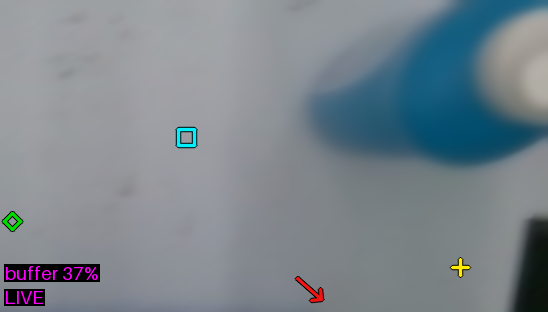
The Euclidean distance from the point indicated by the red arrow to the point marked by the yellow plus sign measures 3.4 inches.
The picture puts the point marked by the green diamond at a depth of 14.3 inches.
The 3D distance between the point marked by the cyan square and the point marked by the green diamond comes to 4.6 inches.
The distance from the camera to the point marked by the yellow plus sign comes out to 15.8 inches.
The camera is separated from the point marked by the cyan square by 14.7 inches.
